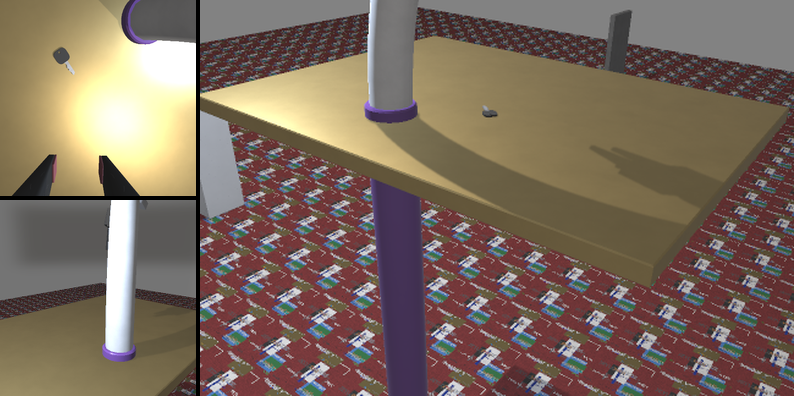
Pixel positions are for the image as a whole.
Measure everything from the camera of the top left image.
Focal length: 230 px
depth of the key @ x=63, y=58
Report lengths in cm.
40.3 centimetres
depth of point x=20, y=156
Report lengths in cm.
42.3 centimetres
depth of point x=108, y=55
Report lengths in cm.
43.7 centimetres
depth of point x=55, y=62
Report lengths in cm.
40.4 centimetres
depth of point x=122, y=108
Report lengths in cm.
47.6 centimetres
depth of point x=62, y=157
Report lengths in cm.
45.5 centimetres
